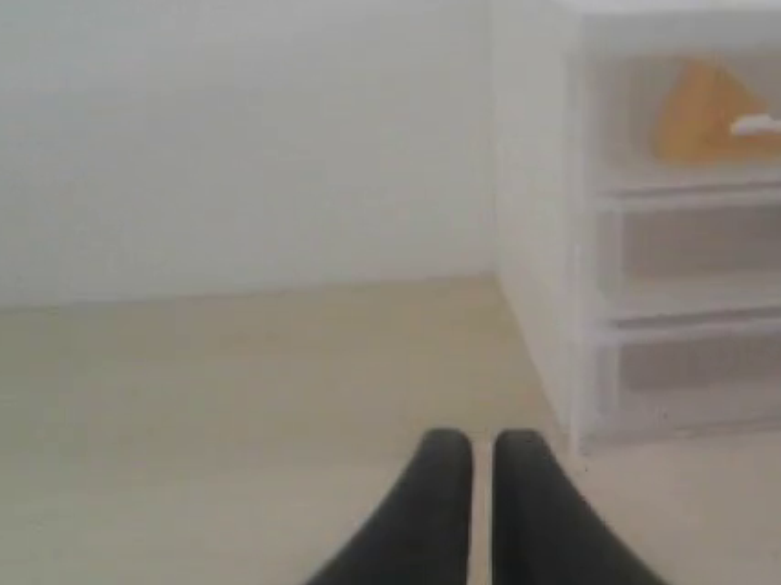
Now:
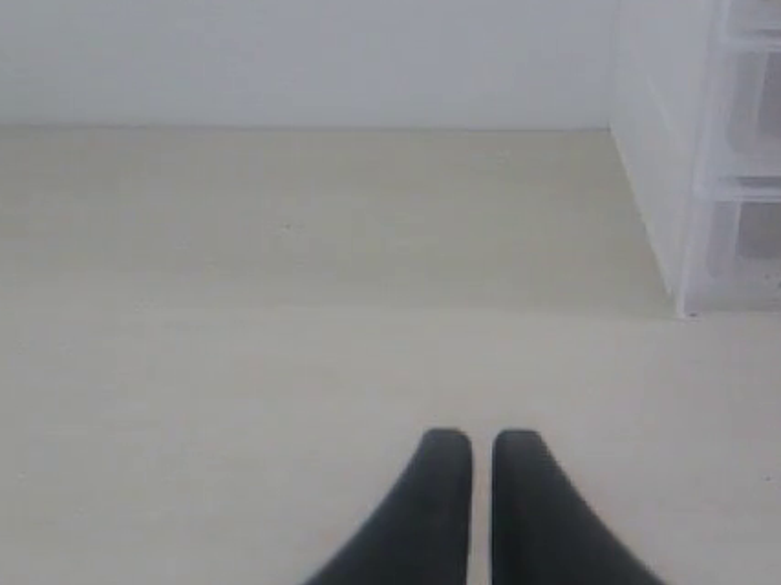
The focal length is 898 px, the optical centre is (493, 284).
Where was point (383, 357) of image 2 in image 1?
[285, 527]
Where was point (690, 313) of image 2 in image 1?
[583, 450]
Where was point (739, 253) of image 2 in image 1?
[623, 390]
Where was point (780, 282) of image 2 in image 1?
[663, 414]
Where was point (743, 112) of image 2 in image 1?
[608, 263]
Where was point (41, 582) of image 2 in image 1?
out of view
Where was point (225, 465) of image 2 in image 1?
out of view
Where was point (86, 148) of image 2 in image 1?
out of view
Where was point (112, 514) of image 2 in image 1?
out of view
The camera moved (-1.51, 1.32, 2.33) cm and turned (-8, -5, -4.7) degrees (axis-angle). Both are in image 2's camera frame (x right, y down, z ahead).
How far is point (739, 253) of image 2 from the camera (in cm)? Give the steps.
In image 1: (623, 390)
Lens distortion: small
With the camera's turn undone = (623, 390) rotated by (8, 5, 4.7) degrees = (699, 278)
Disparity in x = 699 - 739 = -40 px
Pixels from centre = 699 - 493 = 206 px
Depth = (focal length · move right - pixels from centre · move ahead) / disparity = (898 · (-1.51) - 206 · 2.33) / (-40) = (-1355.98 - 479.98) / (-40) = -1835.96 / (-40) = 45.9 cm
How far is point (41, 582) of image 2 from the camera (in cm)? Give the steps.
In image 1: out of view, so can't triangulate
Estimated depth ≈ 32.7 cm
